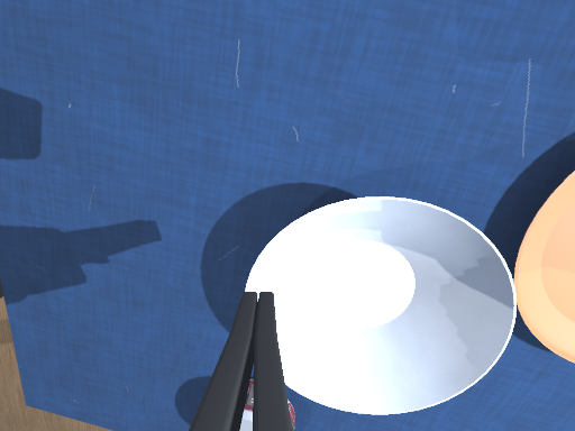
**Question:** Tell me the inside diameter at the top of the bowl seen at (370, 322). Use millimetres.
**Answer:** 154 mm

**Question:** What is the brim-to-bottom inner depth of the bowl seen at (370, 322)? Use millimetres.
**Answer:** 37 mm

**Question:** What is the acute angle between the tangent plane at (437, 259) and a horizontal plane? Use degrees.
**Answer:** 42 deg

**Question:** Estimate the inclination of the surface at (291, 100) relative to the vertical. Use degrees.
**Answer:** 90 deg

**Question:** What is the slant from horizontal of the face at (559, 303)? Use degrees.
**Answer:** 1 deg

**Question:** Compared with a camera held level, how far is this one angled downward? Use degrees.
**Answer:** 70 deg

